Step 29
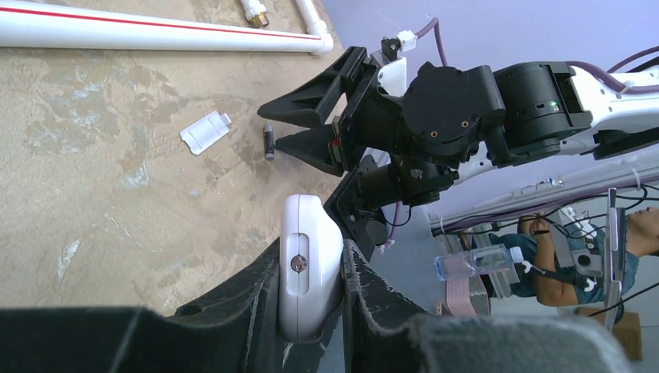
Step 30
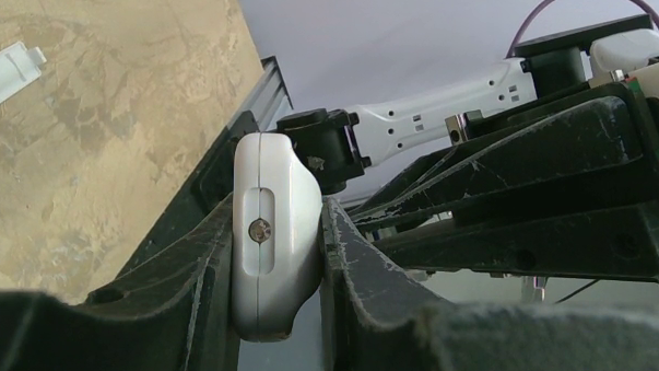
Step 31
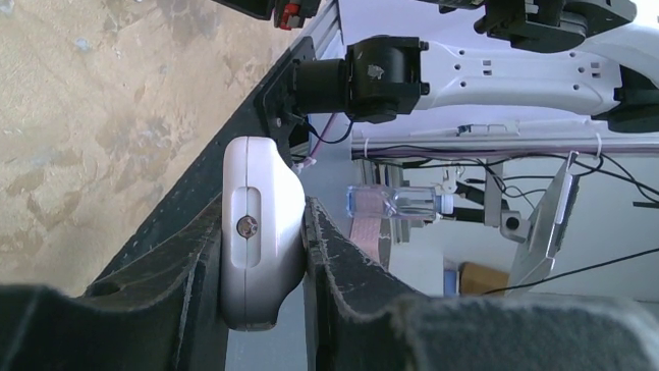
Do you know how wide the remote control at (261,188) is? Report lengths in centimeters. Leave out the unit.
2.0

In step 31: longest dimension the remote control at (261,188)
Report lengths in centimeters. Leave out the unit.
4.9

